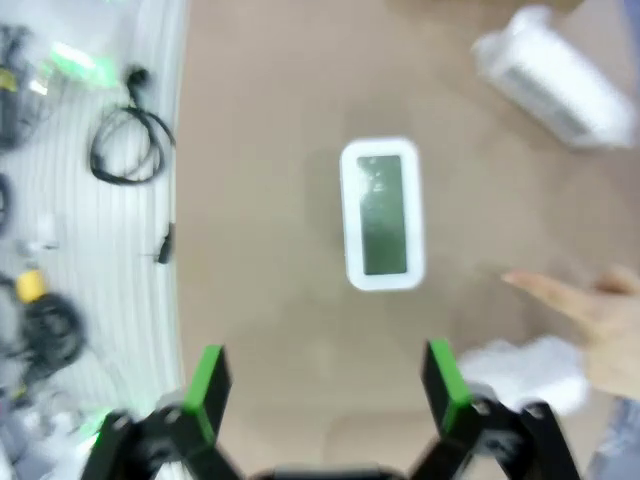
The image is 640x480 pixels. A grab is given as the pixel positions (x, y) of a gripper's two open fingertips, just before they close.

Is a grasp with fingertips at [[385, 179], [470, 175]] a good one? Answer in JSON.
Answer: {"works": false, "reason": "finger_hits_object"}

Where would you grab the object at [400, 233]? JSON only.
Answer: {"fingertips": [[334, 217], [425, 212]]}

